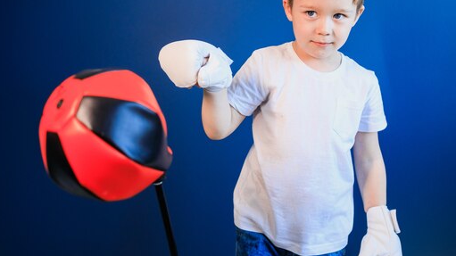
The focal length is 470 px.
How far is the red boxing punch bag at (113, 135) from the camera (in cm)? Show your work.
Edges: (38, 135), (167, 135)
Real size ≈ 17.4 cm
Apparent size = 167 - 38 = 129 px
Depth = focal length * real size / apparent size = 470 * 17.4 / 129 = 63.4 cm
